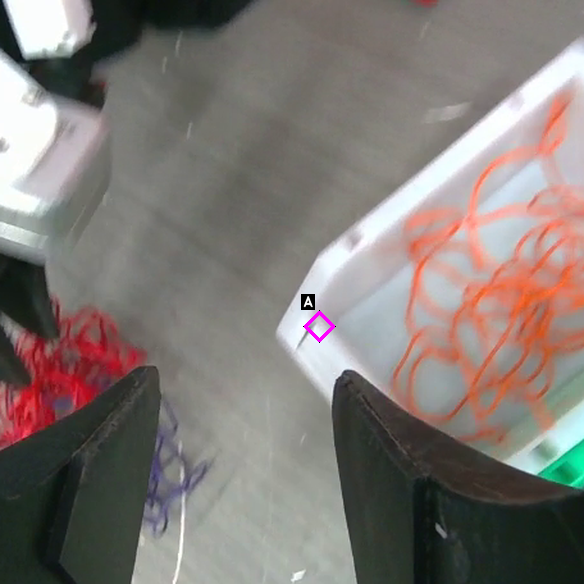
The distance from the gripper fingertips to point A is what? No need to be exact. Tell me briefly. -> Approximately 13 centimeters.
